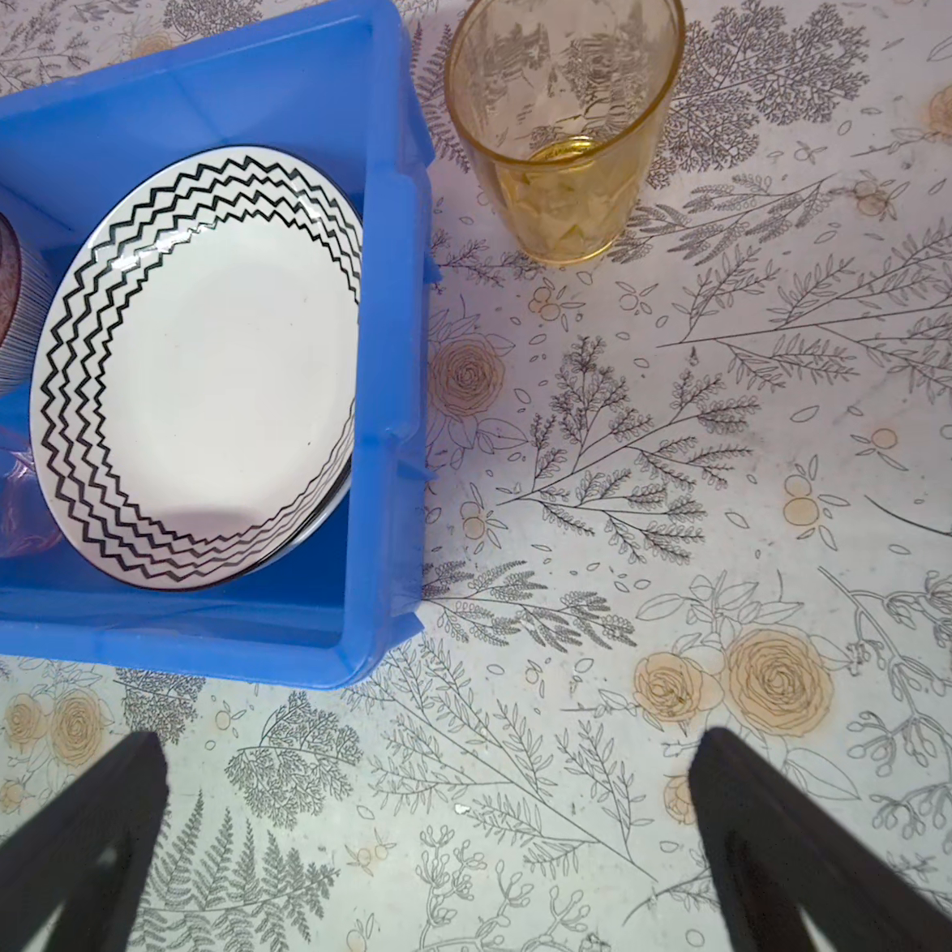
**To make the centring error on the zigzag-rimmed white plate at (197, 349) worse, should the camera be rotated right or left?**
Right

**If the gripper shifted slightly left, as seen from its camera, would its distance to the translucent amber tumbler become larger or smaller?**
Larger

